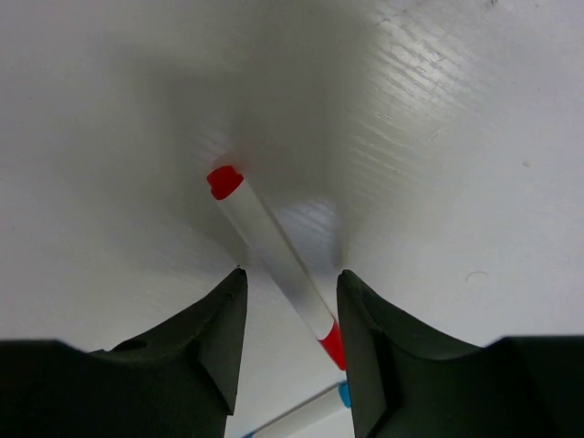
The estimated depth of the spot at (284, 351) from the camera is 19.1 cm.
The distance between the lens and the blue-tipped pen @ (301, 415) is 22.7 cm.
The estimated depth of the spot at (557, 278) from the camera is 15.7 cm.
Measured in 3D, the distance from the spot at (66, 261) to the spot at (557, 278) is 21.5 cm.
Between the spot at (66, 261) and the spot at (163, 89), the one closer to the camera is the spot at (163, 89).
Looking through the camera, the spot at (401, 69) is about 10.6 cm away.
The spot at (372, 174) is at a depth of 12.7 cm.
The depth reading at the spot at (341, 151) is 12.2 cm.
